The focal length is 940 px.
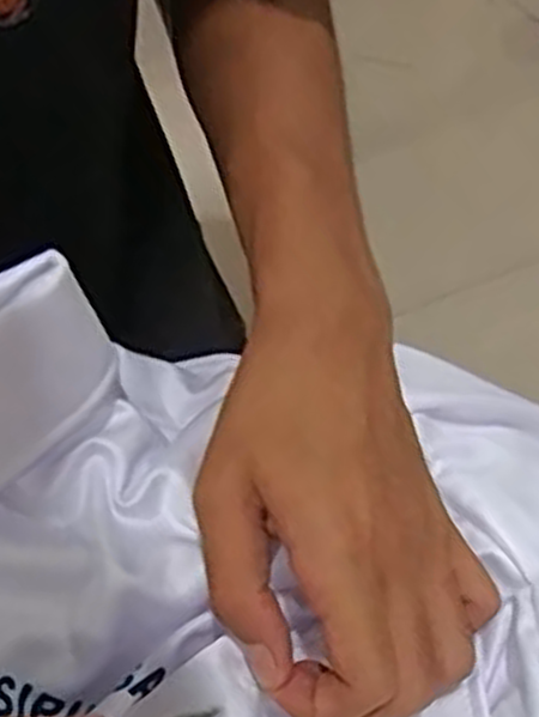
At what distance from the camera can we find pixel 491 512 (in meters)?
0.34

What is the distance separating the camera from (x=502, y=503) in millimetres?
347

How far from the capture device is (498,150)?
34.57 inches

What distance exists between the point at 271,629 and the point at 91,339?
12.1 centimetres

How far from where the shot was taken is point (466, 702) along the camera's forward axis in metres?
0.31

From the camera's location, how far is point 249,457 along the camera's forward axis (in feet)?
0.99

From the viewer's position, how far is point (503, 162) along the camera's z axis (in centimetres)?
86.9

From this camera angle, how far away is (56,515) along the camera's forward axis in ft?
1.11

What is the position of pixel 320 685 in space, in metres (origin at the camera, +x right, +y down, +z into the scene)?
(0.015, 0.103, 0.286)

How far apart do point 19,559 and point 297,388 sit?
0.367 feet

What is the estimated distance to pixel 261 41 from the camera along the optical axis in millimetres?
393

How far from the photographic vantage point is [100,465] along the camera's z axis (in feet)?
1.13

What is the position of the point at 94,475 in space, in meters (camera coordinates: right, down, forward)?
(-0.061, 0.043, 0.344)

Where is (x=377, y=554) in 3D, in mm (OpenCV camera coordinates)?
(33, 61, 286)
